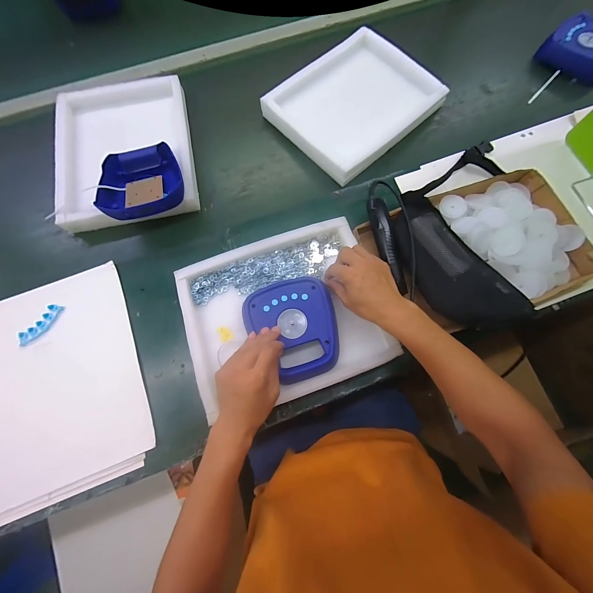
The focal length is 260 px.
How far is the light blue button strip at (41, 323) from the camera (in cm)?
51.0
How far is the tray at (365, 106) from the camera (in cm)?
62.4
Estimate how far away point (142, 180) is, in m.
0.519
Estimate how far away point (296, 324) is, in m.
0.452
